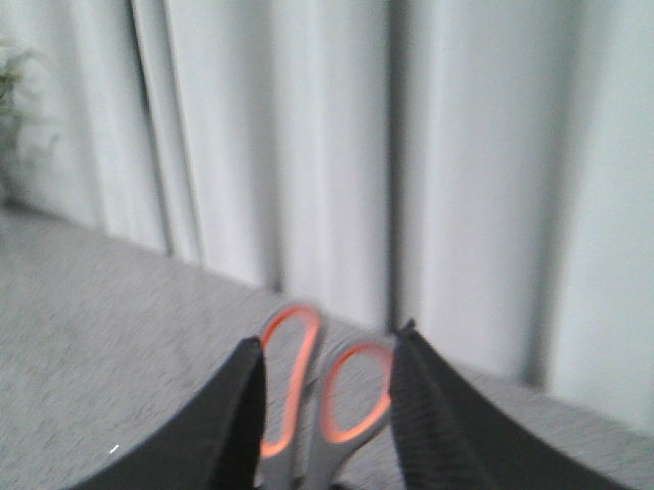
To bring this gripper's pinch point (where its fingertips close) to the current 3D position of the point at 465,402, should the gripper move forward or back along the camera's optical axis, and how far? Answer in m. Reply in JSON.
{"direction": "back", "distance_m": 0.037}

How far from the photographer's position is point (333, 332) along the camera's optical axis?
501 millimetres

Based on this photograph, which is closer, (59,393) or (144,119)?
(59,393)

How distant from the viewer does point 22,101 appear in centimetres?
73.8

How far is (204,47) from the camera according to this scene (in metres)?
0.522

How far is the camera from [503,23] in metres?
0.352

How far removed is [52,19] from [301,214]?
41.0 centimetres

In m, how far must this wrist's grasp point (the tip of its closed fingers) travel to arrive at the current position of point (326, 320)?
0.408

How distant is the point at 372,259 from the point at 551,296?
0.163 m

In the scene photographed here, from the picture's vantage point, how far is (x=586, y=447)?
362 mm

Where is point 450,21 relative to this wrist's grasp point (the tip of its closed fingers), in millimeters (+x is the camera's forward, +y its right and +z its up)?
(238, 83, 182)

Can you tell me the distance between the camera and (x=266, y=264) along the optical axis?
0.598 meters

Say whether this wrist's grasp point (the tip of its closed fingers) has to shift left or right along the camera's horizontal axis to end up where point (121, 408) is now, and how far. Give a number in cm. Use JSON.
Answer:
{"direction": "left", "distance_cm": 16.9}

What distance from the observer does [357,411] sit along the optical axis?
1.310 ft

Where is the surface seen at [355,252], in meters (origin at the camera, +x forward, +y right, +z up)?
(0.500, 0.024, -0.018)

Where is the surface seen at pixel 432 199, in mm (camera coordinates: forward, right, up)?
(420, 85, 29)

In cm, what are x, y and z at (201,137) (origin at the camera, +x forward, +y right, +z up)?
(57.1, -14.7, 11.1)

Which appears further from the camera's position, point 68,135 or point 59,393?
point 68,135

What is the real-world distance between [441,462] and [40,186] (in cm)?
88.9

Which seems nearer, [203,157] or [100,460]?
[100,460]

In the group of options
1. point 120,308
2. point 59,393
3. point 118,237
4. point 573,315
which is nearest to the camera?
point 573,315

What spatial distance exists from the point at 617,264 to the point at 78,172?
27.37 inches

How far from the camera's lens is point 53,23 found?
0.636 m

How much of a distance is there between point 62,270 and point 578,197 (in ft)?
1.949

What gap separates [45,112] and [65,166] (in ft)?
0.262

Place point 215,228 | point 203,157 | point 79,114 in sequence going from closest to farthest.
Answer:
point 203,157 < point 215,228 < point 79,114

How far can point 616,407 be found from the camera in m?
0.394
